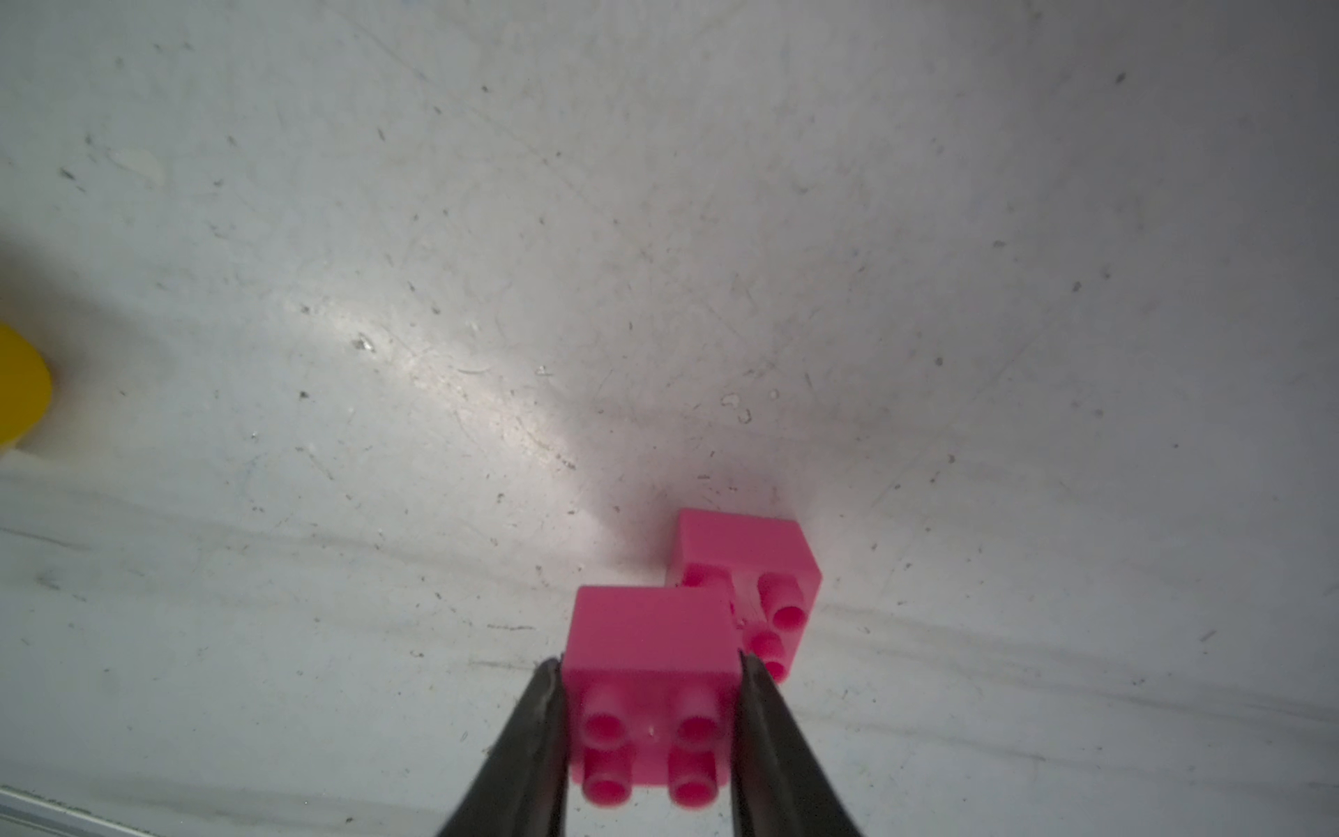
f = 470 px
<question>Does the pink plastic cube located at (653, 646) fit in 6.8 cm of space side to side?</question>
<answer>Yes</answer>
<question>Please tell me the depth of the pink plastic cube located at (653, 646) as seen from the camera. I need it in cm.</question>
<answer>8.3 cm</answer>
